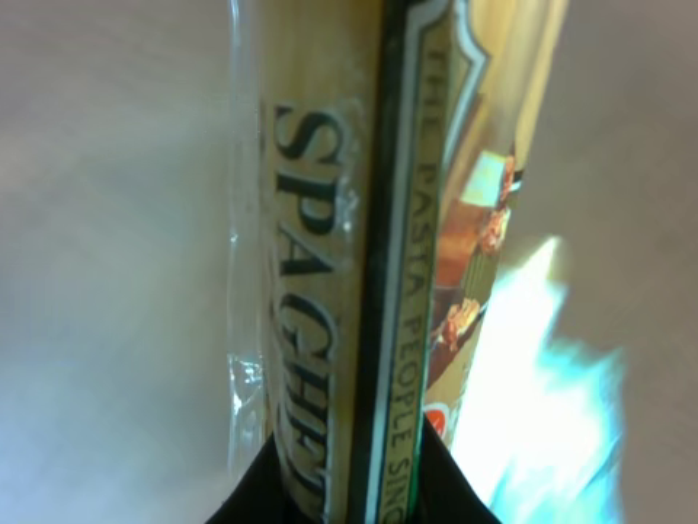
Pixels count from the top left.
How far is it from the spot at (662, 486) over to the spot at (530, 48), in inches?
It's about 13.6 inches.
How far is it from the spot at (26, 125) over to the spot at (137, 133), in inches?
It's about 2.0 inches.
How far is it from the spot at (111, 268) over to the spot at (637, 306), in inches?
It's about 13.8 inches.
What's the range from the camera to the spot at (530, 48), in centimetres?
The camera is 29.5 centimetres from the spot at (530, 48).
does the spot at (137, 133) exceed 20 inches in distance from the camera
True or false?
false
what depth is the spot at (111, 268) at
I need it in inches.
Its depth is about 10.1 inches.
